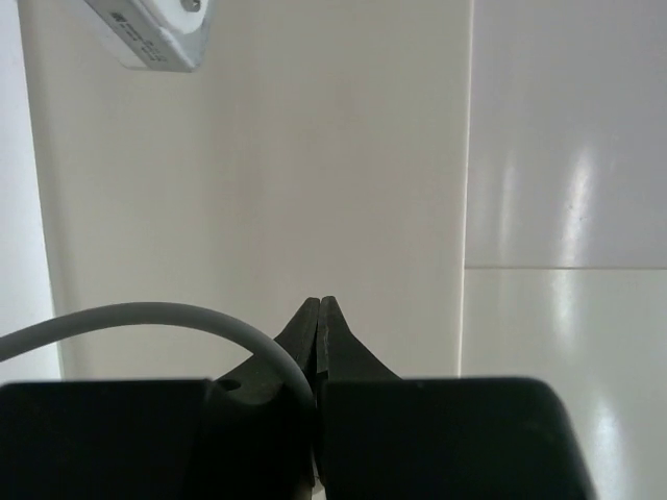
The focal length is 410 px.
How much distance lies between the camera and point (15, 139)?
0.48 metres

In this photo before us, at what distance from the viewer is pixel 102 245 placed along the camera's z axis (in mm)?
546

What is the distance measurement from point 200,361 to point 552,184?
1.692 ft

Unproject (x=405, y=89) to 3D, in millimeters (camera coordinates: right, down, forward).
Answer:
(82, -192, 479)

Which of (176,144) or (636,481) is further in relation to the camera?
(636,481)

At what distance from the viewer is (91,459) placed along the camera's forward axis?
3.0cm

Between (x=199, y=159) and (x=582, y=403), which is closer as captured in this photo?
(x=199, y=159)

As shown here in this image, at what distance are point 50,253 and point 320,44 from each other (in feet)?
1.46

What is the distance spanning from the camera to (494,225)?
20.41 inches

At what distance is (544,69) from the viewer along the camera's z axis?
478mm

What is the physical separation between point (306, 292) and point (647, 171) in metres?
0.45

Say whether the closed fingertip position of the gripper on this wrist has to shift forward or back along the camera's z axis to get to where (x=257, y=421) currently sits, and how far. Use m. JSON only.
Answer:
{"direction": "back", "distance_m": 0.103}

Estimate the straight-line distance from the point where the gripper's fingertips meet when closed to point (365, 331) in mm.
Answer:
403

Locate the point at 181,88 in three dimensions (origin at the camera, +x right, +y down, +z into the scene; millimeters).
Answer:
(-186, -200, 496)

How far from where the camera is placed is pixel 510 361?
1.814 feet

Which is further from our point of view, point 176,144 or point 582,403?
point 582,403

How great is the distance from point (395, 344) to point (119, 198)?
40.7 cm

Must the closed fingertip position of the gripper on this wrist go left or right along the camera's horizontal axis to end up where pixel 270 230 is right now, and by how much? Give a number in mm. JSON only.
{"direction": "left", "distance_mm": 77}

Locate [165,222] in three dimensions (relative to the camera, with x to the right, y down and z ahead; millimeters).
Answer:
(-221, -40, 532)

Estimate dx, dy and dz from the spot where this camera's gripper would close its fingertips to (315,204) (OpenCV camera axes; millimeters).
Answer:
(-20, -79, 363)

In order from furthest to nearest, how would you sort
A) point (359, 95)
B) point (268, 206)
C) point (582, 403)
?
point (582, 403), point (268, 206), point (359, 95)

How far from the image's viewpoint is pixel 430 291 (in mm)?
526

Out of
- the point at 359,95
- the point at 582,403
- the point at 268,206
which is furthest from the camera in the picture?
the point at 582,403

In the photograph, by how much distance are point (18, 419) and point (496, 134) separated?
0.54 meters

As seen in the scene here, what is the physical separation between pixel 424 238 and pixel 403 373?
0.18 metres

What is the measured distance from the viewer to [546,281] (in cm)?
52.9

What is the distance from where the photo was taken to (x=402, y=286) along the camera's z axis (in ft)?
1.73
